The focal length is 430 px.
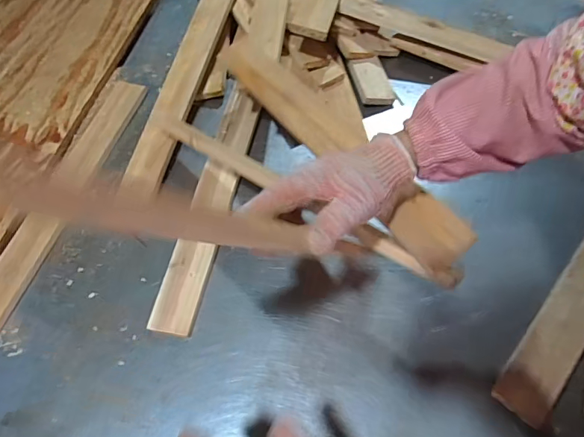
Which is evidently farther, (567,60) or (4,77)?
(4,77)

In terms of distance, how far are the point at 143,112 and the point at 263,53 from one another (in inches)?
10.66

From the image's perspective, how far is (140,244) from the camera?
66.5cm

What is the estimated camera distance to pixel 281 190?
376 mm

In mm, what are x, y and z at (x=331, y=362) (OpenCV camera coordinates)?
(51, 188, 562)

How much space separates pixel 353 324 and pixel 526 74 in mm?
366

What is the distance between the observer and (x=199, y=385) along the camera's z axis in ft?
1.827

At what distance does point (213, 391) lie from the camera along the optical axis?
1.814ft

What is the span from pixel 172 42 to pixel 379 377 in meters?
0.766

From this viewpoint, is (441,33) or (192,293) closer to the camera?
(192,293)

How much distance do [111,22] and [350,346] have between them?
0.824 meters

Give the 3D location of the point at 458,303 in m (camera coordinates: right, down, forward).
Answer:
(0.228, 0.116, 0.589)

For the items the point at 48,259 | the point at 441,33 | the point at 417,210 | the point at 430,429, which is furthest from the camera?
the point at 441,33

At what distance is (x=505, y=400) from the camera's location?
0.508 metres

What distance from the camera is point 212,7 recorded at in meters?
0.818

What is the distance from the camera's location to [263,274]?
0.626 m

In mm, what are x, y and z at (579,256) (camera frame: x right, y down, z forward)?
(389, 51, 583)

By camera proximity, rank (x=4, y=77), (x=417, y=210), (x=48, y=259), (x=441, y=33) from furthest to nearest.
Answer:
(x=4, y=77) > (x=441, y=33) > (x=48, y=259) > (x=417, y=210)

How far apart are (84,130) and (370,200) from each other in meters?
0.614

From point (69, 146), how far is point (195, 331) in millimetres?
424

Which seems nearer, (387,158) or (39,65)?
(387,158)

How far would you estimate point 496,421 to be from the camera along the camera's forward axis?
51.6 cm

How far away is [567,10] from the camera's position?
0.851 meters
